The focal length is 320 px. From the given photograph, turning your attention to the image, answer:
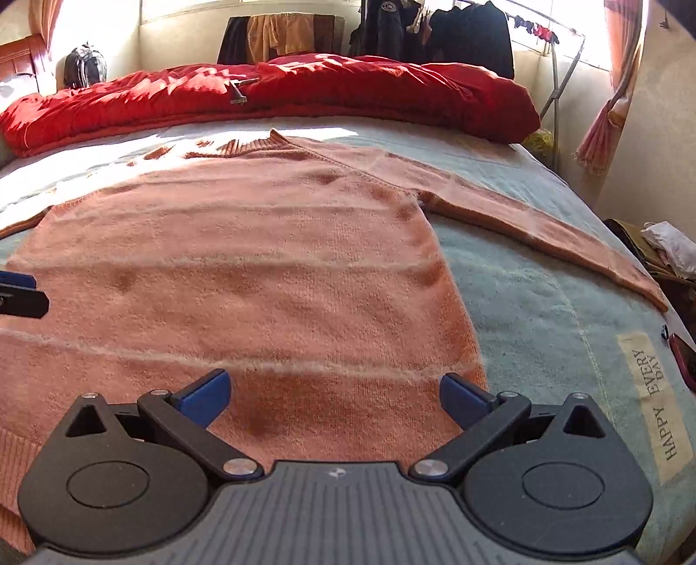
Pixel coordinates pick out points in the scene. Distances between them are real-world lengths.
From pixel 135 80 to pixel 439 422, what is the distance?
1.257 metres

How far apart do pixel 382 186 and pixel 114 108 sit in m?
0.794

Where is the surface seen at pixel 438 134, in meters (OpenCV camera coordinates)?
(0.226, -0.367, 0.632)

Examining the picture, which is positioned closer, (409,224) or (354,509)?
(354,509)

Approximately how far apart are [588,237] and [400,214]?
0.297m

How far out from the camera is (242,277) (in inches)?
8.93

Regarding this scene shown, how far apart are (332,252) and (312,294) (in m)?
0.049

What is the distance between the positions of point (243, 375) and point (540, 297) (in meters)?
0.255

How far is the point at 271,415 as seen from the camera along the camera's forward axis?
0.156 metres

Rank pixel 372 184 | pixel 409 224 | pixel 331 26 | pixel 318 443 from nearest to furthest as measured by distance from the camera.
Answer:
1. pixel 318 443
2. pixel 409 224
3. pixel 372 184
4. pixel 331 26

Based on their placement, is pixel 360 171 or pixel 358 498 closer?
pixel 358 498

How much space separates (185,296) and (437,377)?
0.576 feet

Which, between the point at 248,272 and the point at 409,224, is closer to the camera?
the point at 248,272

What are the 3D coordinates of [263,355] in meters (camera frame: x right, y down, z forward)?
(-0.042, 0.033, 0.181)

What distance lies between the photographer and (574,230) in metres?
0.356

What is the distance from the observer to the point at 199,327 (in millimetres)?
194

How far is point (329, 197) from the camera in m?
0.320

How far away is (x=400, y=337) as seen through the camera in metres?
0.198

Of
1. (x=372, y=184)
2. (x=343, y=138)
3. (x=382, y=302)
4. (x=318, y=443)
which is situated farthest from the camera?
(x=343, y=138)

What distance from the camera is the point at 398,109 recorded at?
657 mm

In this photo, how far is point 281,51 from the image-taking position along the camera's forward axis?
1321mm

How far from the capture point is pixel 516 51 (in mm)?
1668

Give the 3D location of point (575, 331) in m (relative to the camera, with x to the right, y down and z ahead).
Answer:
(0.209, 0.029, 0.227)
